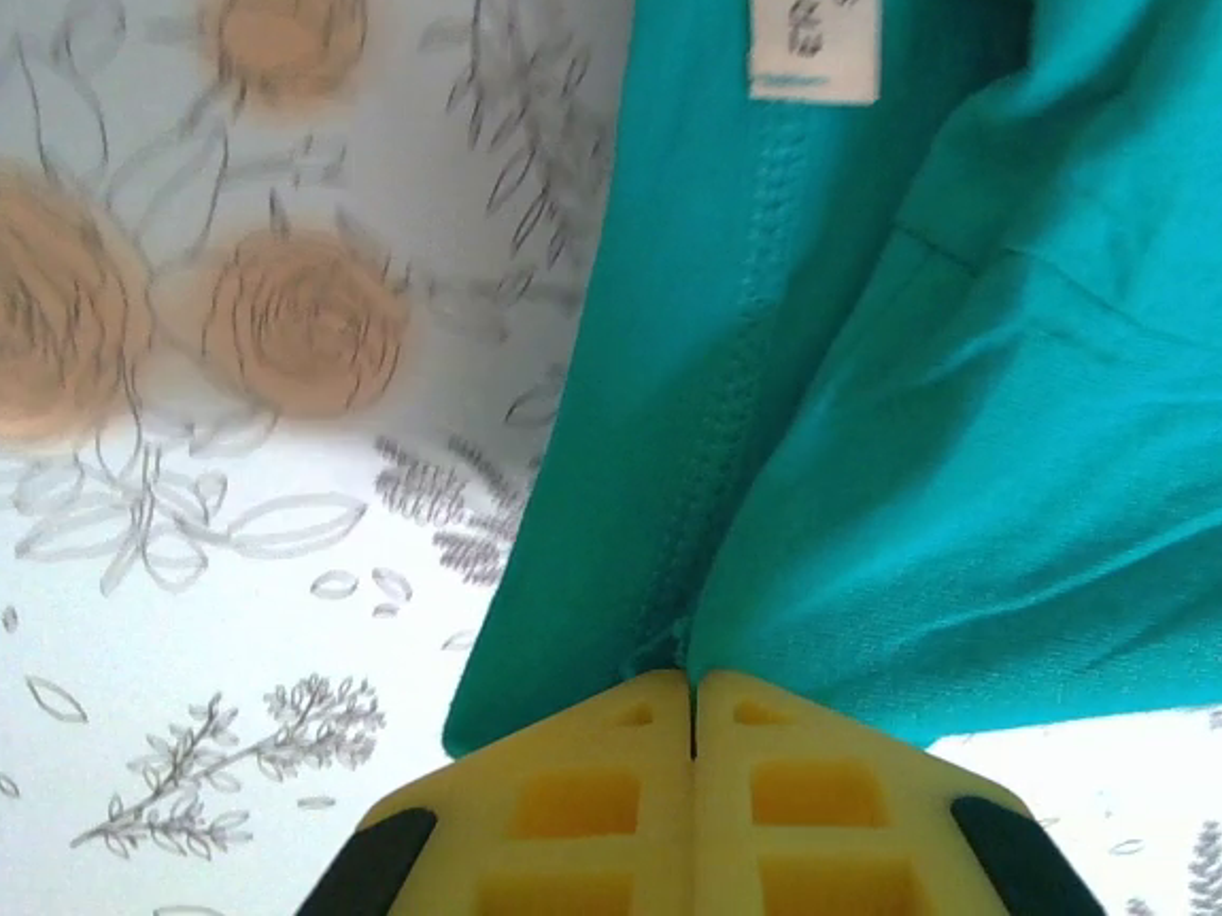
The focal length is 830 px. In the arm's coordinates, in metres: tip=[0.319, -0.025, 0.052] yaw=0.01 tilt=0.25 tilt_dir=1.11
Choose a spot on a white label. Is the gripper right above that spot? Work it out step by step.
White label: pixel (817, 5)
Spot straight below the gripper: (677, 640)
Error right in the picture ≈ 0.022 m
Error up in the picture ≈ 0.082 m
Picture right, in the arm's axes = (cos(yaw), sin(yaw)) = (cos(0.01), sin(0.01)) = (1.000, 0.010)
Picture up, in the arm's axes = (-sin(yaw), cos(yaw)) = (-0.010, 1.000)
Move = error right × picture right + error up × picture up = 0.022 × (1.000, 0.010) + 0.082 × (-0.010, 1.000) = (0.021, 0.082) m
New position = tip + move = (0.319, -0.025) + (0.021, 0.082) = (0.340, 0.057) m
Distance to move = √(0.021² + 0.082²) = 0.085 m
Lined up (within 0.02 m)? 0.085 ≥ 0.02, so no
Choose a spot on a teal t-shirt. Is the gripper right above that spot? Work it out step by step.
Teal t-shirt: pixel (1010, 430)
Spot straight below the gripper: (677, 640)
Error right in the picture ≈ 0.049 m
Error up in the picture ≈ 0.025 m
Picture right, in the arm's axes = (cos(yaw), sin(yaw)) = (cos(0.01), sin(0.01)) = (1.000, 0.010)
Picture up, in the arm's axes = (-sin(yaw), cos(yaw)) = (-0.010, 1.000)
Move = error right × picture right + error up × picture up = 0.049 × (1.000, 0.010) + 0.025 × (-0.010, 1.000) = (0.049, 0.025) m
New position = tip + move = (0.319, -0.025) + (0.049, 0.025) = (0.368, 0.000) m
Distance to move = √(0.049² + 0.025²) = 0.055 m
Lined up (within 0.02 m)? 0.055 ≥ 0.02, so no
